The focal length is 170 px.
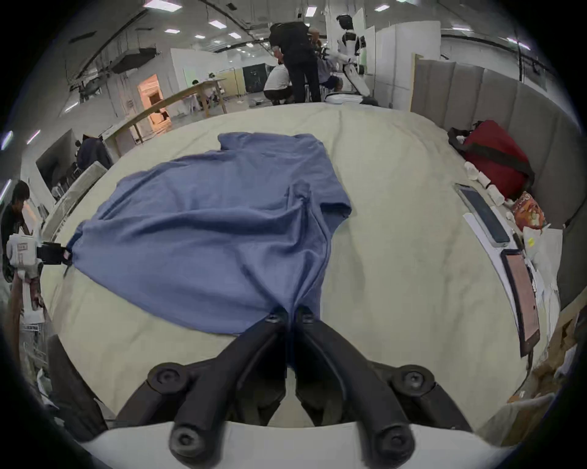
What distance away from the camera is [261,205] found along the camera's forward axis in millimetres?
200

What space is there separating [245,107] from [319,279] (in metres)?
4.684

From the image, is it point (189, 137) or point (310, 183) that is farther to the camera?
point (189, 137)

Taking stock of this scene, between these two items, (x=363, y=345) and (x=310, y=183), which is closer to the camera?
(x=363, y=345)

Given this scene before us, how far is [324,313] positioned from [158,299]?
0.161 metres

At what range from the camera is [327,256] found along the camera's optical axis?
0.511ft

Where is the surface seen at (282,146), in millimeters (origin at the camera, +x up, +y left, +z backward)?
(172, 21, -309)

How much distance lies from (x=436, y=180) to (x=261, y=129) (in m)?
0.461

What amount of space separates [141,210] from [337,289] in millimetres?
354

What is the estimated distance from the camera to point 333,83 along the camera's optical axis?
6.709 ft

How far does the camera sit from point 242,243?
168mm

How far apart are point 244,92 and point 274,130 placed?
7638 millimetres

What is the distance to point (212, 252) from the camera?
0.536 ft

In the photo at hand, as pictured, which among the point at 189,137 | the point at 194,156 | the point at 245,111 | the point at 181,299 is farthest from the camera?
the point at 245,111

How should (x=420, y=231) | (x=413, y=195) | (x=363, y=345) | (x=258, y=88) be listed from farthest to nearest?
(x=258, y=88) → (x=413, y=195) → (x=420, y=231) → (x=363, y=345)

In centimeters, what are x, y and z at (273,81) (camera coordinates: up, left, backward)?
(224.3, 29.2, -188.8)

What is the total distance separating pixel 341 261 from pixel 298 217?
2.37 inches

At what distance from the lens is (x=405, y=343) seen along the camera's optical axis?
0.344 ft

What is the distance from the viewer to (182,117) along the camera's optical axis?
4666 millimetres

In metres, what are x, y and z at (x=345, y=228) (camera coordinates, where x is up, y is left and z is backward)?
(0.006, -0.056, -0.183)

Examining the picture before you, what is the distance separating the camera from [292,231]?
0.167 meters

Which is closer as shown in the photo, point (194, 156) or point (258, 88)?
point (194, 156)

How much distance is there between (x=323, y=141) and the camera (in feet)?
1.098
